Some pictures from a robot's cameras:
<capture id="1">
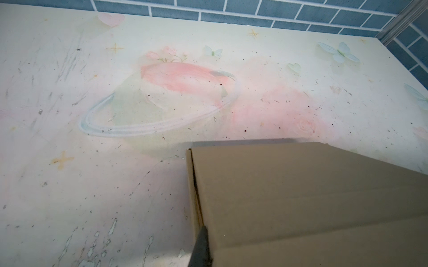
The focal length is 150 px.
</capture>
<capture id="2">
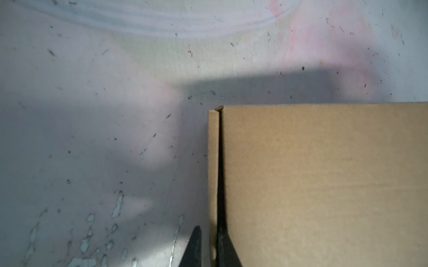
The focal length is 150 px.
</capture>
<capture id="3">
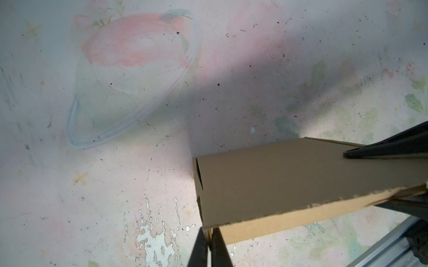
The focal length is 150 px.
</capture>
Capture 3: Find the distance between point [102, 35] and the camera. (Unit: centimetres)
24.0 centimetres.

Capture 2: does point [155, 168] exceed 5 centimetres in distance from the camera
Yes.

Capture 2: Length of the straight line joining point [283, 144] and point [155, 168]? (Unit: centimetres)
9.4 centimetres.

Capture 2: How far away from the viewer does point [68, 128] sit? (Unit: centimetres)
9.4 centimetres.

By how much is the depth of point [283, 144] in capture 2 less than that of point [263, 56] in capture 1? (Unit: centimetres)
25.4 centimetres.

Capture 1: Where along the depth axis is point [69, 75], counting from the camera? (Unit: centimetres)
25.3 centimetres.

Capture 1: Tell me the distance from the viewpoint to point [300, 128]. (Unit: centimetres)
27.9 centimetres.

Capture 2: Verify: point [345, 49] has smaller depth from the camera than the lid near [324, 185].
No.

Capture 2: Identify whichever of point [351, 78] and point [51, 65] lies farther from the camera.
Point [351, 78].

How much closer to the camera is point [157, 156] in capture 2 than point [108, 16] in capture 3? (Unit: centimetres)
12.9 centimetres.

